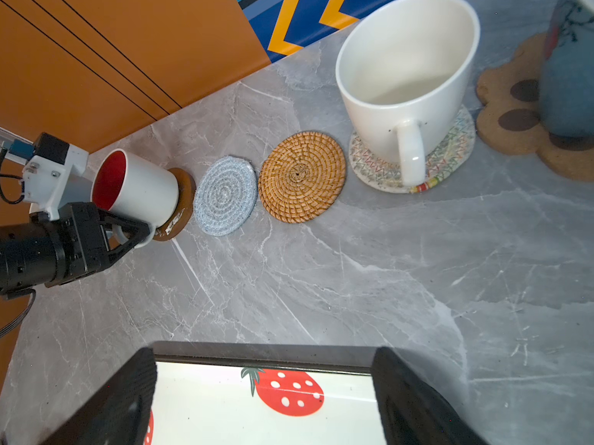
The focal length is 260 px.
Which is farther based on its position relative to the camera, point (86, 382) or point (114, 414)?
point (86, 382)

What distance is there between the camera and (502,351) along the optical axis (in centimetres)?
20.0

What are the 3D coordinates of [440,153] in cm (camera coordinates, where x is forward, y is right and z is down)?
(24.6, 12.6, -5.9)

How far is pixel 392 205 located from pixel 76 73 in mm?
536

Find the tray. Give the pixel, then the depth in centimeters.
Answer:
(211,405), 26.4 centimeters

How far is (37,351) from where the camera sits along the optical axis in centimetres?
41.9

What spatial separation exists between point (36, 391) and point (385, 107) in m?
0.628

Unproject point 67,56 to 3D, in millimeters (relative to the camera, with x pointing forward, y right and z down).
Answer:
(366, -369, -250)

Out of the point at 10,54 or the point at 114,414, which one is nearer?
the point at 114,414

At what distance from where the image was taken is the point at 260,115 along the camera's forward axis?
0.361 meters

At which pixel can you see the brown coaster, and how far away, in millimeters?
[185, 198], 356 millimeters

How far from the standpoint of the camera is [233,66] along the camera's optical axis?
0.410 meters

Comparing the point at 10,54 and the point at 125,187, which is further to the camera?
the point at 10,54

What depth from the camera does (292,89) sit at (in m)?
0.351

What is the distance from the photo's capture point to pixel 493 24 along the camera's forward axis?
0.268 metres

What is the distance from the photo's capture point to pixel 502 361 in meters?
0.199

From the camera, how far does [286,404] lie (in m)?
0.238

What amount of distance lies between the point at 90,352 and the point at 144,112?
412 mm

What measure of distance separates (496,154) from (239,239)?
260 mm
